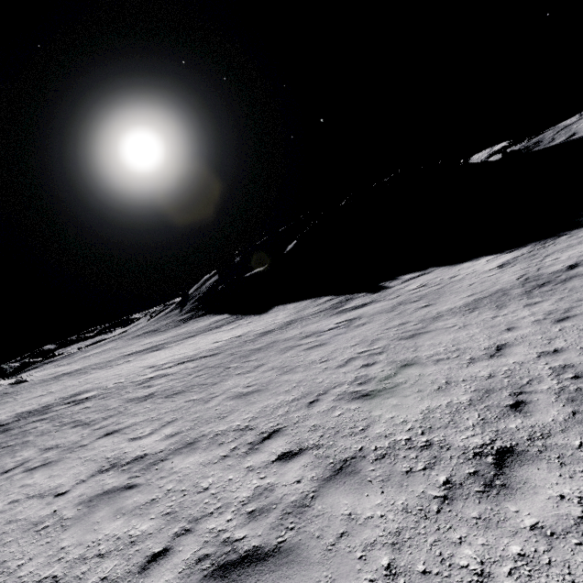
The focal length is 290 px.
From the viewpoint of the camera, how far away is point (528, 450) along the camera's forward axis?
153 inches

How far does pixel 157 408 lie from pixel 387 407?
832 cm

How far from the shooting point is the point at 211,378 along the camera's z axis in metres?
12.5

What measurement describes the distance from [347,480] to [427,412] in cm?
210

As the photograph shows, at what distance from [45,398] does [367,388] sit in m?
22.3

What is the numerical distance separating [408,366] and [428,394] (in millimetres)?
1754

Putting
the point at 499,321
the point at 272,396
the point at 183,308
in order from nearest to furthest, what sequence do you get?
the point at 272,396 < the point at 499,321 < the point at 183,308

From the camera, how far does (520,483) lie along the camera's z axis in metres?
3.46

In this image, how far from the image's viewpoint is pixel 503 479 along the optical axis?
3570 mm

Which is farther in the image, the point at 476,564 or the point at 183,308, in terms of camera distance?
the point at 183,308

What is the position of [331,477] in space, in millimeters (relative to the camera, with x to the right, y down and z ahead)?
(608, 2851, 4476)

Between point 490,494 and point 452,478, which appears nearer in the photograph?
point 490,494

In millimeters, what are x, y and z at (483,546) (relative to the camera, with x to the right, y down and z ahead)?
(1904, 2541, 2903)

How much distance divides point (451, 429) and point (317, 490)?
2359 mm

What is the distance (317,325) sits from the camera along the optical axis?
1682cm

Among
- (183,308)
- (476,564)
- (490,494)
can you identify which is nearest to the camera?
(476,564)

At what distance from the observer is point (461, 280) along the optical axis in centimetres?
1622

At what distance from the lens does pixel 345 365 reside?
9.24 m

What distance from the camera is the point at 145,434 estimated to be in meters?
8.42

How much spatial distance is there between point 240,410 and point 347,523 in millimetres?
5005

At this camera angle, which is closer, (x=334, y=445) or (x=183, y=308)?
(x=334, y=445)

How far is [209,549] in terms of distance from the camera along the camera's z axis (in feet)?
12.5

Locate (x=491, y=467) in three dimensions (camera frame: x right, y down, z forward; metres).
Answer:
(2.59, 2.29, 3.79)
